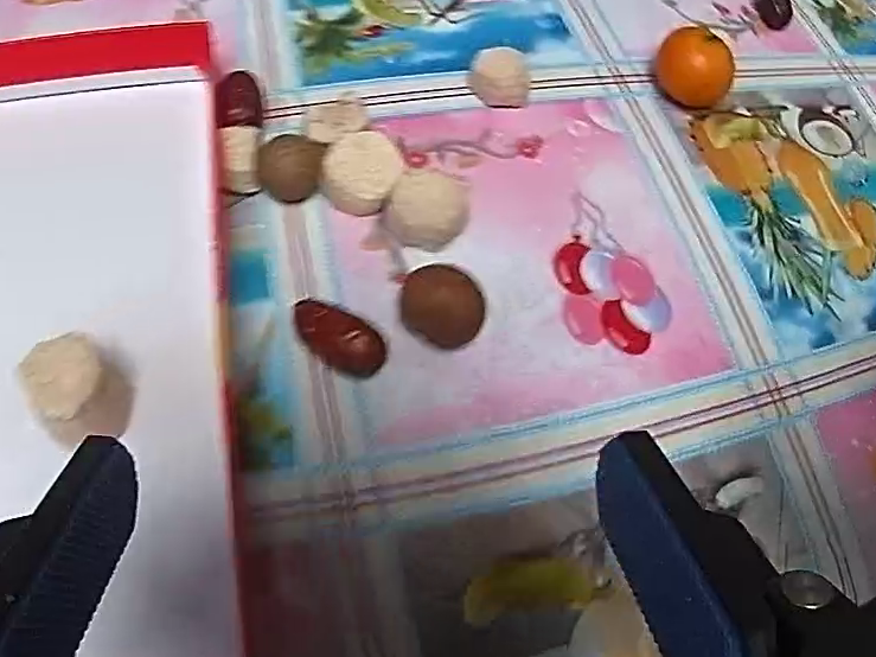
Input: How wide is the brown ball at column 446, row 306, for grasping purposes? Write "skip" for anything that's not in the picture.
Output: 2.8cm
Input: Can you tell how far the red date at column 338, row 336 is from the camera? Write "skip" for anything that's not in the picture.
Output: 21.9cm
